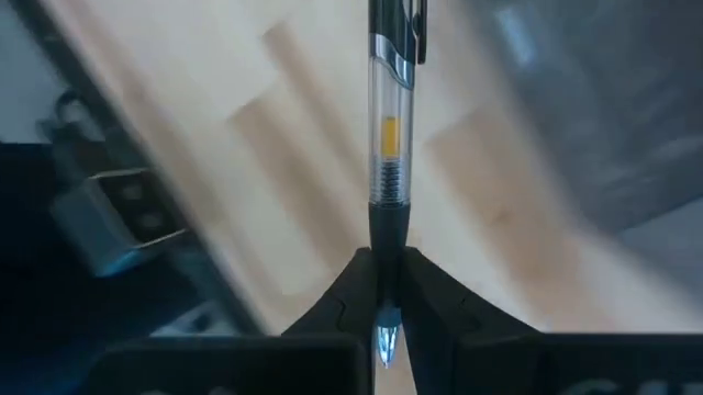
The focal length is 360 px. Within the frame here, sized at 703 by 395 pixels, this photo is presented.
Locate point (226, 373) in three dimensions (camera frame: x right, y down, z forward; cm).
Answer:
(-1.3, 1.8, 3.6)

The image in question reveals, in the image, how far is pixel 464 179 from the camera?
7.85 inches

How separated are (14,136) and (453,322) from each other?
289 millimetres

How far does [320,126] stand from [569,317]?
0.593 feet

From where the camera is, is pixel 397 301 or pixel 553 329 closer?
pixel 397 301

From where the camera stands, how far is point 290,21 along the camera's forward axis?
0.651 feet

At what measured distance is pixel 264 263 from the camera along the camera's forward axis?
0.22m

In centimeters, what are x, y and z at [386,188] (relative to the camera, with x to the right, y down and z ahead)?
(0.9, -0.3, 9.7)

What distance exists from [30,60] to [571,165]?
0.32m

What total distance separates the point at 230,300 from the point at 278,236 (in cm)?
5.4

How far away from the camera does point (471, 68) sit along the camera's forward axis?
0.19m

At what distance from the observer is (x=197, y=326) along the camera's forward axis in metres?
0.23

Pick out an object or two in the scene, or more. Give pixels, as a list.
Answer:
- clear-barrelled pen (389, 143)

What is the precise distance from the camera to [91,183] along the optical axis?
185 millimetres

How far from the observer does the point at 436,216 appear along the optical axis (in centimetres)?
20.4

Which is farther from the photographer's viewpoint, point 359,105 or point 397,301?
point 359,105

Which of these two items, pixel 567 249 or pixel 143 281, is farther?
pixel 143 281

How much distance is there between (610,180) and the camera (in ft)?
0.62
